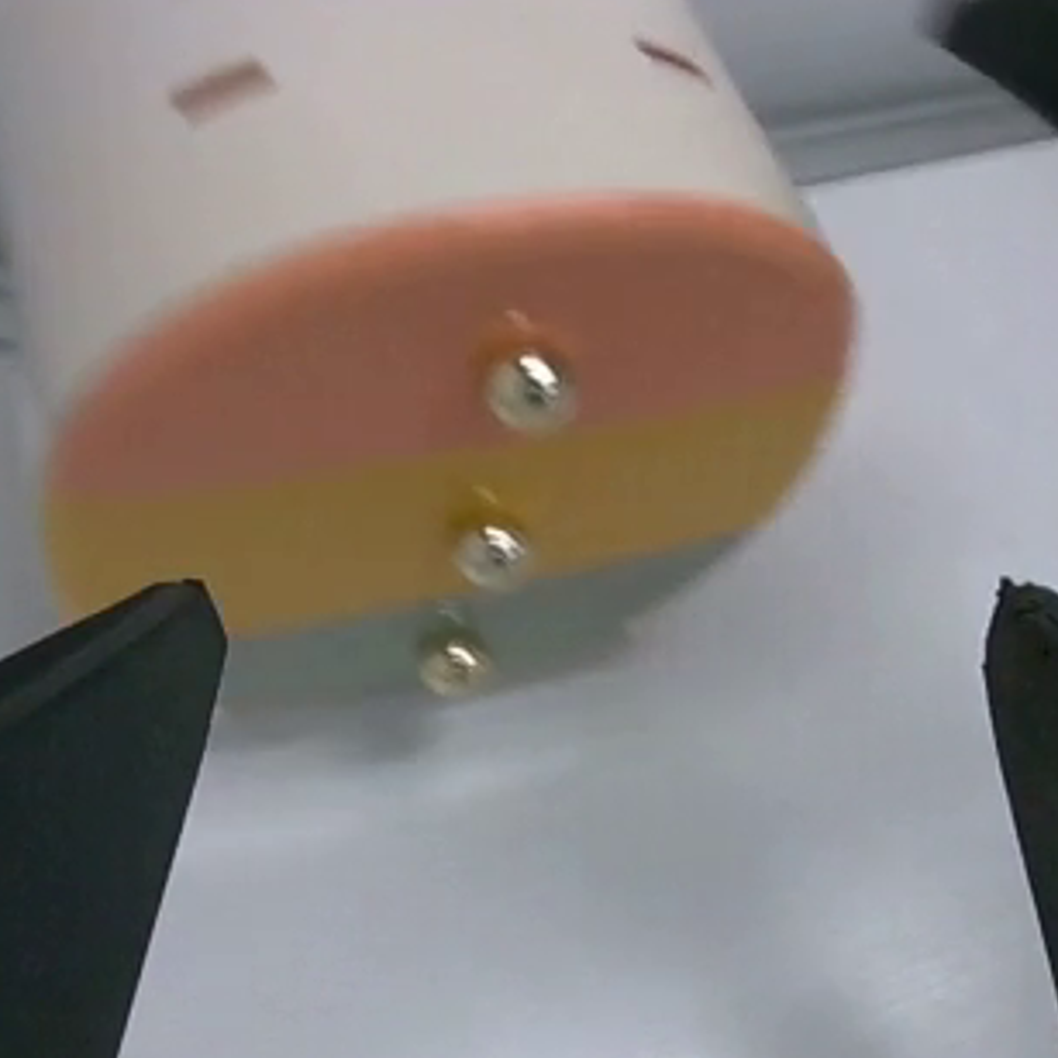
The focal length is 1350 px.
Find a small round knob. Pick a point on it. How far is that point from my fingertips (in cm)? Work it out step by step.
Where the fingertips would meet: at (589, 618), depth ≈ 14.9 cm
Small round knob: at (525, 387), depth ≈ 33.2 cm
Ahead = object depth - fingertip depth = 33.2 - 14.9 = 18.3 cm
Right of the fingertips ≈ -2.4 cm
Down from the fingertips ≈ -3.4 cm
Straight-line distance = √(ahead² + right² + down²) = √(18.3² + (-2.4)² + (-3.4)²) = 18.8 cm
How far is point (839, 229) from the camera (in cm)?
68.9
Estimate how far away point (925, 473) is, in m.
0.610
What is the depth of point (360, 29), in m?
0.322
